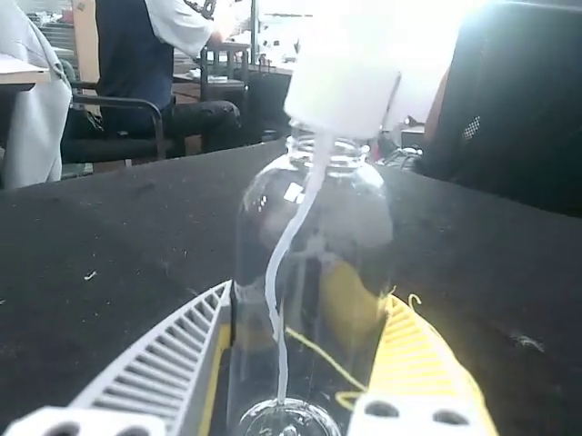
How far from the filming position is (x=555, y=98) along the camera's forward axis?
47.2cm

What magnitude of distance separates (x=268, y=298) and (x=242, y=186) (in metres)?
0.266

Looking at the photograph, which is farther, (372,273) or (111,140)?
(111,140)

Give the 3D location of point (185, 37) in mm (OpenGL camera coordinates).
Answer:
(-369, 676, -1607)

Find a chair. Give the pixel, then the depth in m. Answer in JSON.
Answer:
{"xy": [136, 143], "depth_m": 1.687}

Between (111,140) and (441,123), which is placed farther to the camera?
(111,140)

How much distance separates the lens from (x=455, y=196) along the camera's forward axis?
378mm

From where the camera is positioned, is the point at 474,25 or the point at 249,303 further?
the point at 474,25

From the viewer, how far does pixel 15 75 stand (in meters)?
1.062

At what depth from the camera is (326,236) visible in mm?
94

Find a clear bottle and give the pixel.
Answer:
[313, 227]

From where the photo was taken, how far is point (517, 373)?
183 millimetres

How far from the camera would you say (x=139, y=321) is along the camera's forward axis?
19.3cm

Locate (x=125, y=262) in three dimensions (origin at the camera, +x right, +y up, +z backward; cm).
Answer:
(-8.9, -2.9, -23.7)

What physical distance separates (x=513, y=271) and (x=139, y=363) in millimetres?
250

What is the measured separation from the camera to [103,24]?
1.585 meters

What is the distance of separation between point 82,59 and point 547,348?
232.0 cm

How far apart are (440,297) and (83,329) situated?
0.600 feet

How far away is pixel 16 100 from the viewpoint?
119.9 centimetres
